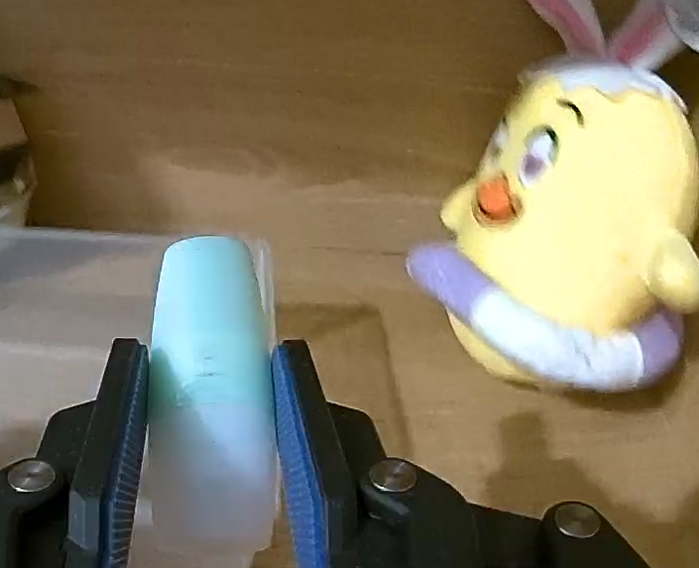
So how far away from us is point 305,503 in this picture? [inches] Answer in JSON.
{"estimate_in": 3.3}
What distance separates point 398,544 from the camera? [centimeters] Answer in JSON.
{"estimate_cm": 7.6}
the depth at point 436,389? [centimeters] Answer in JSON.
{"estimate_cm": 34.4}
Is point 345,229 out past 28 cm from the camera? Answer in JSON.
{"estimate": true}
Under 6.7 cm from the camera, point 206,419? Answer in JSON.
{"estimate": false}
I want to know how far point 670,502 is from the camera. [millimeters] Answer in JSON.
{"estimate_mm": 287}
